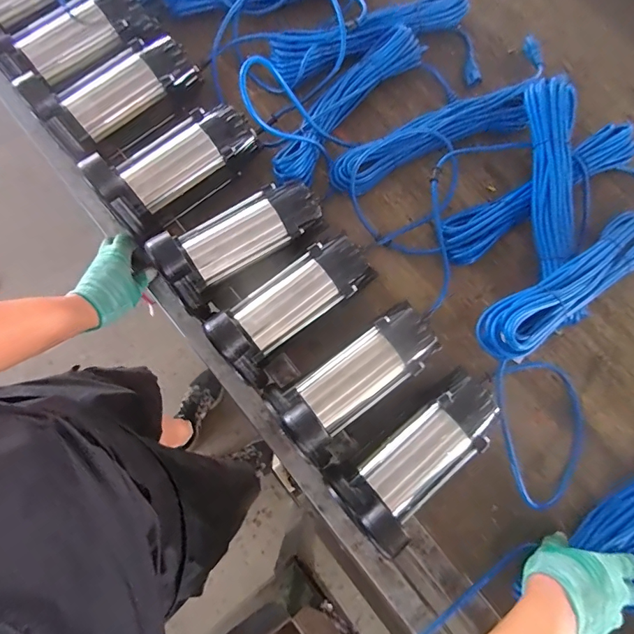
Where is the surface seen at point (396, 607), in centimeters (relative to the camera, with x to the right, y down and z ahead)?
(10.6, 38.8, 54.5)

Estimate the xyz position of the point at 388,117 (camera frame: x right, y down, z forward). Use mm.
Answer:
(123, -342, 702)

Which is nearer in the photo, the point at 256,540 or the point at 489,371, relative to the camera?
the point at 489,371

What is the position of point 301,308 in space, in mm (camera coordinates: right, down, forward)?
(-20, -12, 555)

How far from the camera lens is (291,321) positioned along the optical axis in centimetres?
55.3

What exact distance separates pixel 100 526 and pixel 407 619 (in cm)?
42.8

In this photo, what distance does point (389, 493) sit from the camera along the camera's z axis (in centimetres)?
50.4

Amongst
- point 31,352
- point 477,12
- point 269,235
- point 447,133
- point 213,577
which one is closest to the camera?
point 31,352

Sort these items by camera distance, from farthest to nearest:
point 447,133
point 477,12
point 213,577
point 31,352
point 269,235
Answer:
1. point 213,577
2. point 477,12
3. point 447,133
4. point 269,235
5. point 31,352

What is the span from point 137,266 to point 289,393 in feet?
0.981

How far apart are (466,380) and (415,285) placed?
0.165m

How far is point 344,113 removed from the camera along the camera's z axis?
66.6 centimetres

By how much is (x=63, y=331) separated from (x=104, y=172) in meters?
0.201

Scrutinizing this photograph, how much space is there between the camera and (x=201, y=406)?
1.290 metres

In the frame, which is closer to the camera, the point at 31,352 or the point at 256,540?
the point at 31,352

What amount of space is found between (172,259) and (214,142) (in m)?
0.219

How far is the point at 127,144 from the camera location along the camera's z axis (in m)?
0.653

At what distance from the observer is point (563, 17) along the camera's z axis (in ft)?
2.403

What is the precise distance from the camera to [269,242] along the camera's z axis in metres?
0.570

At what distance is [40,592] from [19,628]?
0.032 metres

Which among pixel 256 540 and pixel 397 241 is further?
pixel 256 540

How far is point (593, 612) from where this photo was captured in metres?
0.443

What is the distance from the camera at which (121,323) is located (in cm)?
141.5
